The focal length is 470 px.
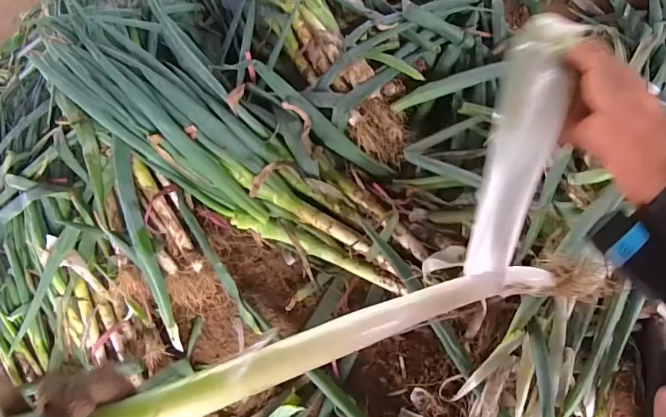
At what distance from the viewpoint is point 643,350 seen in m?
0.58

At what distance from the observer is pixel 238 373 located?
25.5cm

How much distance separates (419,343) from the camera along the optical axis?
70.2 cm

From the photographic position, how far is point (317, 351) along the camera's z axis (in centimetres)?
27.8

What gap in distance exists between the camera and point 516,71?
32.7 cm

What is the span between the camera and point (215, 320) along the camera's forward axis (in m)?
0.86

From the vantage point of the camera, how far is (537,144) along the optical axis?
31.1cm

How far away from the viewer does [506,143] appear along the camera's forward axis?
329mm

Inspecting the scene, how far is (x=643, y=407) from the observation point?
0.55 m

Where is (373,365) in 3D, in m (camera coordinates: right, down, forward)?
(0.062, 0.244, 0.710)

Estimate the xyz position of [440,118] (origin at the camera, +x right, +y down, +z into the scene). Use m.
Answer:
(0.196, -0.175, 0.871)

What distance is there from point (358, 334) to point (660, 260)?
0.684 feet

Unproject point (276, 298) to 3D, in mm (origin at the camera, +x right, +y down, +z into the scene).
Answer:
(-102, 157, 832)
